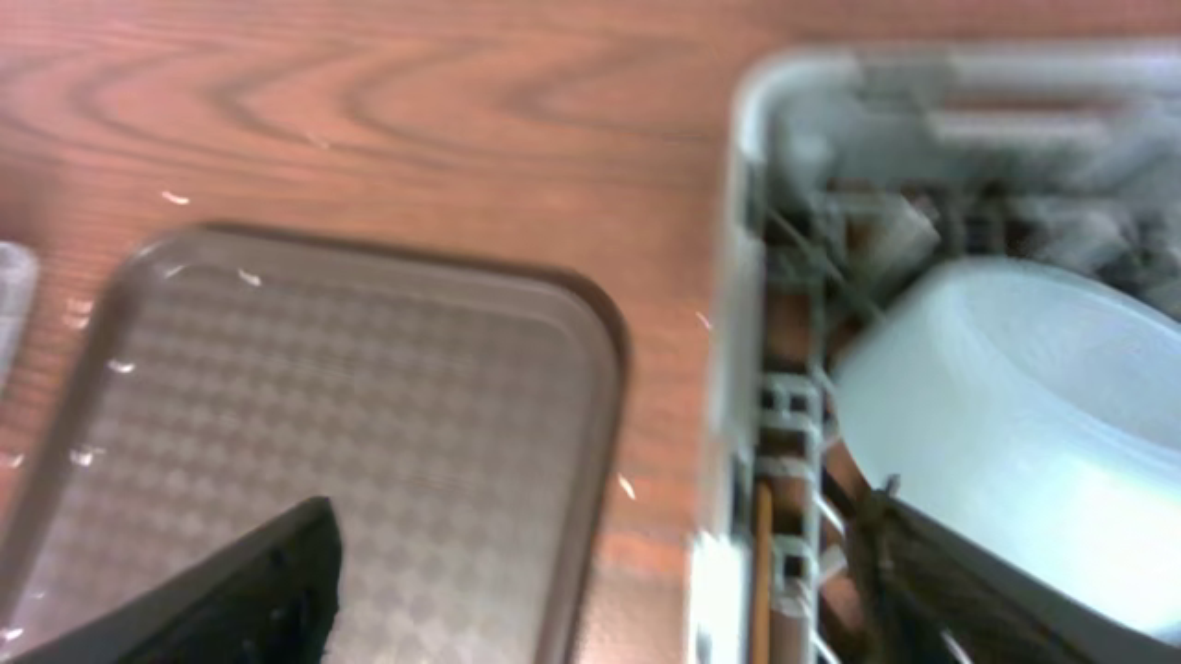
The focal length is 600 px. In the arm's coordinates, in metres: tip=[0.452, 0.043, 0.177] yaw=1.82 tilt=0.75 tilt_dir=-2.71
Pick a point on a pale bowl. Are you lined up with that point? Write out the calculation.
Pale bowl: at (1034, 406)
Spot straight below the gripper: (655, 528)
Offset right in the picture ≈ 0.106 m
Offset up in the picture ≈ 0.032 m
Picture right, in the arm's axes = (cos(yaw), sin(yaw)) = (cos(1.82), sin(1.82)) = (-0.247, 0.969)
Picture up, in the arm's axes = (-sin(yaw), cos(yaw)) = (-0.969, -0.247)
Move = offset right · picture right + offset up · picture up = 0.106 · (-0.247, 0.969) + 0.032 · (-0.969, -0.247) = (-0.057, 0.095) m
Target = tip + move = (0.452, 0.043) + (-0.057, 0.095) = (0.395, 0.138) m
Distance to move = √((-0.057)² + 0.095²) = 0.111 m
Lined up (within 0.02 m)? 0.111 ≥ 0.02, so no
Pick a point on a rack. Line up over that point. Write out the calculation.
Rack: at (740, 277)
Spot straight below the gripper: (655, 528)
Offset right in the picture ≈ 0.035 m
Offset up in the picture ≈ 0.077 m
Picture right, in the arm's axes = (cos(yaw), sin(yaw)) = (cos(1.82), sin(1.82)) = (-0.247, 0.969)
Picture up, in the arm's axes = (-sin(yaw), cos(yaw)) = (-0.969, -0.247)
Move = offset right · picture right + offset up · picture up = 0.035 · (-0.247, 0.969) + 0.077 · (-0.969, -0.247) = (-0.083, 0.015) m
Target = tip + move = (0.452, 0.043) + (-0.083, 0.015) = (0.369, 0.058) m
Distance to move = √((-0.083)² + 0.015²) = 0.084 m
Lined up before the move (within 0.02 m)? 0.084 ≥ 0.02, so no
